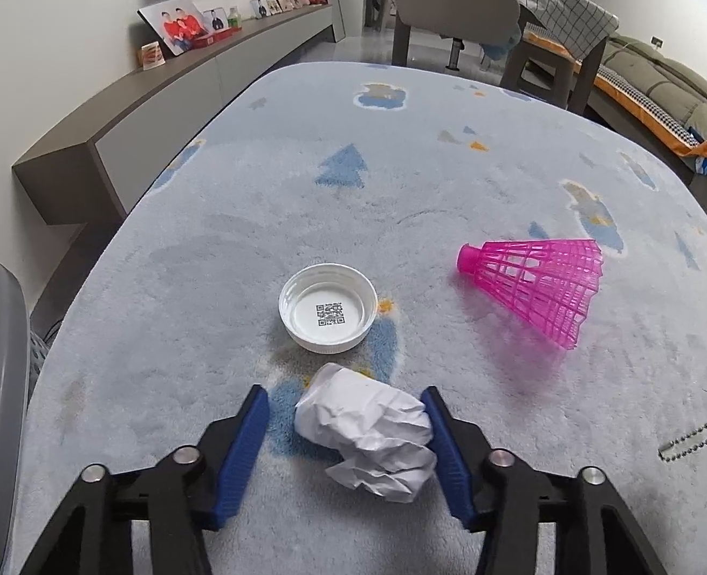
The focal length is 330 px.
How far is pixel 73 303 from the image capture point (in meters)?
0.140

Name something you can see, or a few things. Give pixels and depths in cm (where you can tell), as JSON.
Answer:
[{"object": "crumpled white paper ball", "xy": [368, 431], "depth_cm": 9.6}, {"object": "chair", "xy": [451, 7]}, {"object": "sofa", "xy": [678, 88]}, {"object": "white lid", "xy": [328, 315], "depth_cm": 14.0}, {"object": "pale blue rug", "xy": [236, 218], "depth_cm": 18.2}, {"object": "low grey wall shelf", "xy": [156, 109], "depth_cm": 56.6}]

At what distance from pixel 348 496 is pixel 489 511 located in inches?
2.27

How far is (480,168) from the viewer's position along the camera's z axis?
0.231 meters

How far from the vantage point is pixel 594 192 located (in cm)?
23.6

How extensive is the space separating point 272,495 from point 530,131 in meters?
0.386

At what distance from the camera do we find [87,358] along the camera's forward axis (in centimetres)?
12.2

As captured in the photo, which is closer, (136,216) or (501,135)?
(136,216)

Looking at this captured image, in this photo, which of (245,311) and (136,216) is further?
(136,216)

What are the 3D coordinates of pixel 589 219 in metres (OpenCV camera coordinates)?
(0.185, -0.057, 0.209)

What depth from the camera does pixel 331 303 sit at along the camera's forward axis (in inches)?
5.66

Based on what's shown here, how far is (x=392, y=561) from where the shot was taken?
85 millimetres

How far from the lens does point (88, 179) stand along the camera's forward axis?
0.460 metres

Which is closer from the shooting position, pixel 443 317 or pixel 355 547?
pixel 355 547

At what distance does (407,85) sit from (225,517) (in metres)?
0.418

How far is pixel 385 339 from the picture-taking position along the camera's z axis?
14.0 cm

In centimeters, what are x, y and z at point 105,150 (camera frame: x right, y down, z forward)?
(-45.6, -26.6, 44.9)

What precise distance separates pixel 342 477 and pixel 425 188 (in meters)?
0.176
